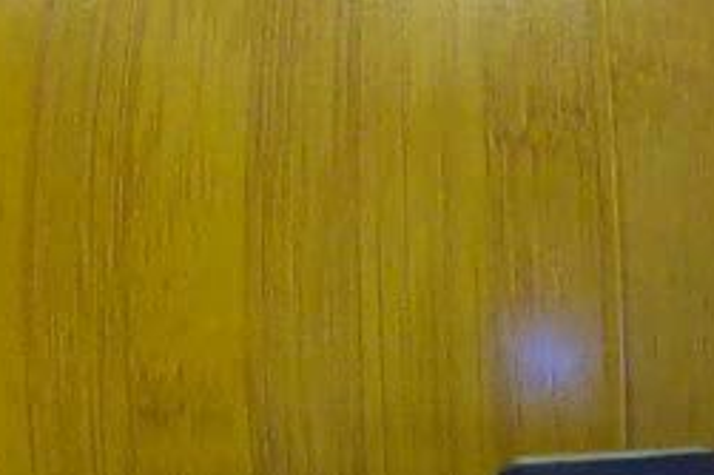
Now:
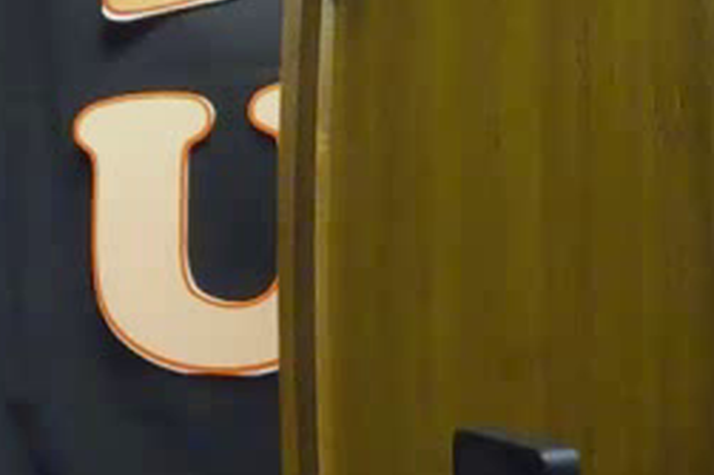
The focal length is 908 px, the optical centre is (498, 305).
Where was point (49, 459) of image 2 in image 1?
out of view
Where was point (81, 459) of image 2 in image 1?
out of view
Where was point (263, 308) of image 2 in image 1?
out of view
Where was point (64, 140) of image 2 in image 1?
out of view
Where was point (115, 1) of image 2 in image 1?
out of view
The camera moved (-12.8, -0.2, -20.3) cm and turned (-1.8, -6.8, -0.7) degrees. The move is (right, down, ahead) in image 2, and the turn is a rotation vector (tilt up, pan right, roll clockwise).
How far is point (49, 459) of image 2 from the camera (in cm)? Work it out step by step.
Match in image 1: out of view, so can't triangulate
Depth by eye: about 95.3 cm
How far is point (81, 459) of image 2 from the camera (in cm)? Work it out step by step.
Match in image 1: out of view, so can't triangulate
Depth by eye: about 94.9 cm
